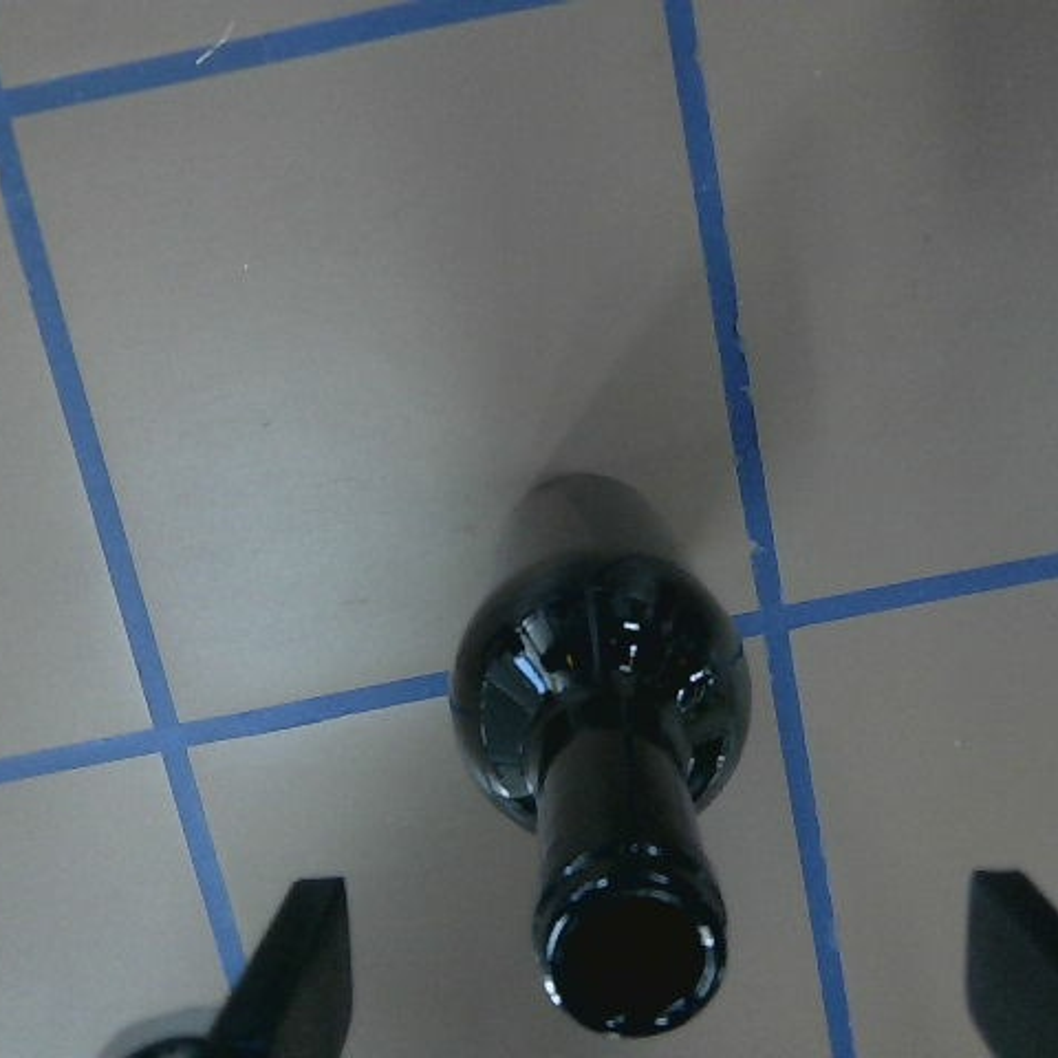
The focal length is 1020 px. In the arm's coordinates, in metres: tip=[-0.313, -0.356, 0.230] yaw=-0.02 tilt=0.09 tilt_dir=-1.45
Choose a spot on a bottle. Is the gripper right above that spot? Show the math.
Bottle: at (598, 699)
Spot straight below the gripper: (651, 898)
Error right in the image ~ -0.006 m
Error up in the image ~ 0.012 m
Image right, in the arm's axes = (cos(yaw), sin(yaw)) = (cos(-0.02), sin(-0.02)) = (1.000, -0.020)
Image up, in the arm's axes = (-sin(yaw), cos(yaw)) = (0.020, 1.000)
Move = error right * image right + error up * image up = -0.006 * (1.000, -0.020) + 0.012 * (0.020, 1.000) = (-0.006, 0.012) m
New position = tip + move = (-0.313, -0.356) + (-0.006, 0.012) = (-0.319, -0.344) m
Distance to move = sqrt((-0.006)**2 + 0.012**2) = 0.013 m
Lined up (within 0.02 m)? 0.013 < 0.02, so yes
